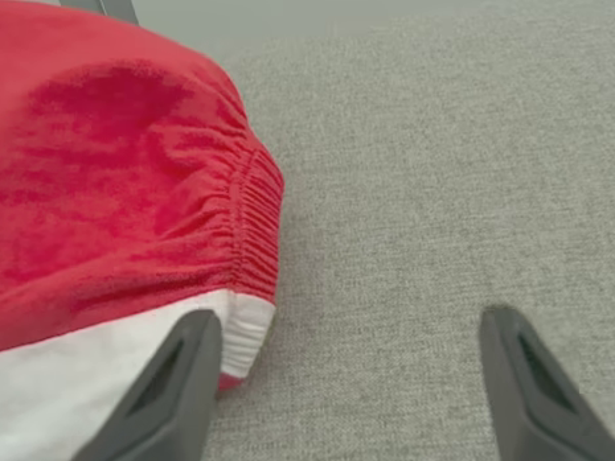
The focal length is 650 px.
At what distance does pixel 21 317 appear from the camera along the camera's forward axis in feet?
0.513

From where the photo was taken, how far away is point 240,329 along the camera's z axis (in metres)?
0.160

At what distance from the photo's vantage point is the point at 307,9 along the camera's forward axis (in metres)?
0.678

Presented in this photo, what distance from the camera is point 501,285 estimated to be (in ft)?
0.623

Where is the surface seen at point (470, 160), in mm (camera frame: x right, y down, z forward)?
(59, -25, 239)

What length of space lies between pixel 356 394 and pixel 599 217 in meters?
0.101

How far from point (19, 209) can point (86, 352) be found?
0.049 m

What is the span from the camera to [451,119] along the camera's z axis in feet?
0.866

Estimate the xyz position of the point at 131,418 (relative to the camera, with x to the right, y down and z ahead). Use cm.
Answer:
(-2.2, 2.4, 8.2)

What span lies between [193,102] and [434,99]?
12.7 cm

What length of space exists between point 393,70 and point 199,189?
0.165 meters

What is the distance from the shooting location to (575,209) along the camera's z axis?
211 millimetres

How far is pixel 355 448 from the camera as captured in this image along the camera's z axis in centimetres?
15.7

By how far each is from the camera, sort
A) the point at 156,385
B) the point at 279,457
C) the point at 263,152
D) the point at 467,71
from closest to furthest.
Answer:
the point at 156,385, the point at 279,457, the point at 263,152, the point at 467,71

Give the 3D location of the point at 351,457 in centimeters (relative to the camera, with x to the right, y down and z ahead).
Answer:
(1.1, 5.6, 15.6)

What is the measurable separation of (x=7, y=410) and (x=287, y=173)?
130mm

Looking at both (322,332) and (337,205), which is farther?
(337,205)

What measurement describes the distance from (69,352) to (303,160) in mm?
127

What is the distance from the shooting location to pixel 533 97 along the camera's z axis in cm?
27.0

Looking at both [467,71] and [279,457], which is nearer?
[279,457]

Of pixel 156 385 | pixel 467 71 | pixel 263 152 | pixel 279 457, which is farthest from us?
pixel 467 71

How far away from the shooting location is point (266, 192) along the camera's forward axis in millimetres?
186
